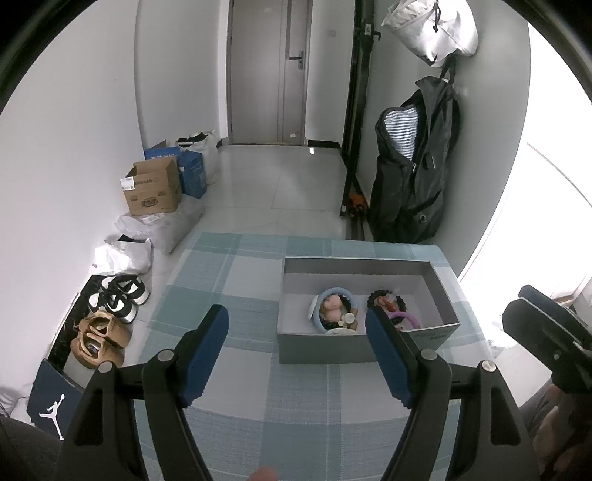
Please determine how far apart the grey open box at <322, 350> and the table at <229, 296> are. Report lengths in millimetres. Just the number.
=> 140
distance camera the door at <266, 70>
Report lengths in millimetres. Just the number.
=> 1765
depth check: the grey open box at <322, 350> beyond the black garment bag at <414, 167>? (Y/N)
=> N
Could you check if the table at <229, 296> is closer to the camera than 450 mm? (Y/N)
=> Y
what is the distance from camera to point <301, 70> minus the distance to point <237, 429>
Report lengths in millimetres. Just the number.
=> 1596
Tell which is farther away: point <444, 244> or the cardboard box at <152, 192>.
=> cardboard box at <152, 192>
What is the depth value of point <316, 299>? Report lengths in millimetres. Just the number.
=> 248
